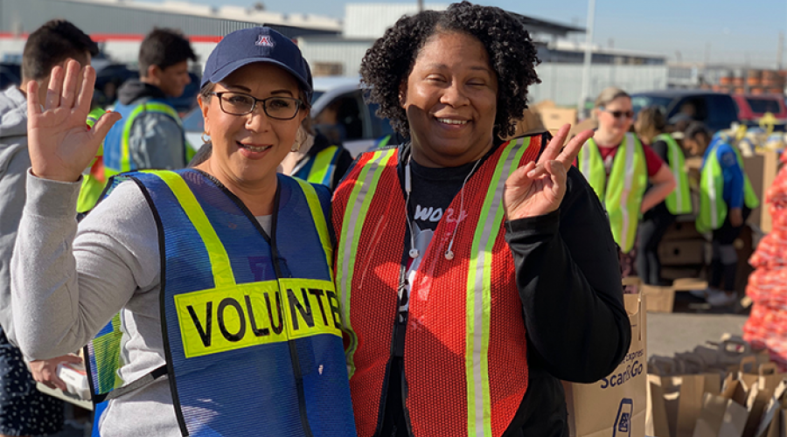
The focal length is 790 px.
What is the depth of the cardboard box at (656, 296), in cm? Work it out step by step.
Endpoints: (641, 292), (675, 292)
Real span ~ 31.3 cm
Span in the image = 675 - 641 = 34 px
Depth = focal length * real span / span in the image = 790 * 31.3 / 34 = 727.3 cm
